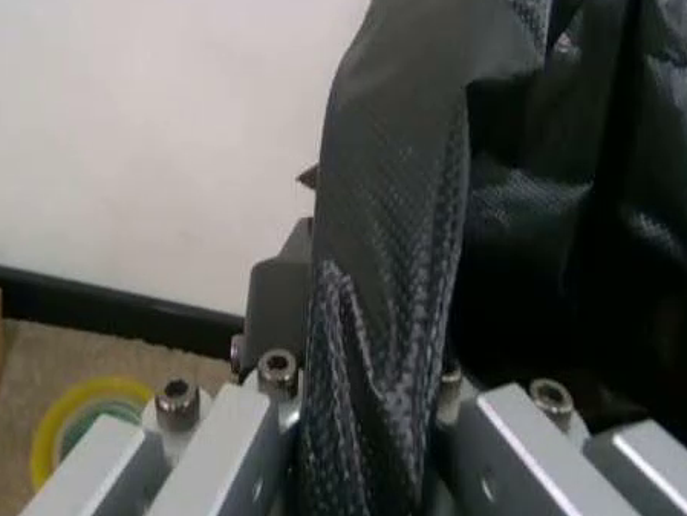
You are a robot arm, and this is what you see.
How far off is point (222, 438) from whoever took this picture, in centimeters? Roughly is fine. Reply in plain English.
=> The camera is separated from point (222, 438) by 8 centimeters.
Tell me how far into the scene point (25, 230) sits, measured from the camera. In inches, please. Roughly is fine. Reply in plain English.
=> Measured from the camera, point (25, 230) is 18 inches away.
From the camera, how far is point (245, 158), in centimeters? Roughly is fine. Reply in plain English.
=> Point (245, 158) lies at roughly 44 centimeters from the camera.
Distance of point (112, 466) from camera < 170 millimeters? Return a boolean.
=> true
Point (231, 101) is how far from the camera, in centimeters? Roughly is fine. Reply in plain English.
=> Point (231, 101) is at a depth of 42 centimeters.
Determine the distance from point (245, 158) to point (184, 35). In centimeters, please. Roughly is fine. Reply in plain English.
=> A string stretched from point (245, 158) to point (184, 35) would measure 10 centimeters.
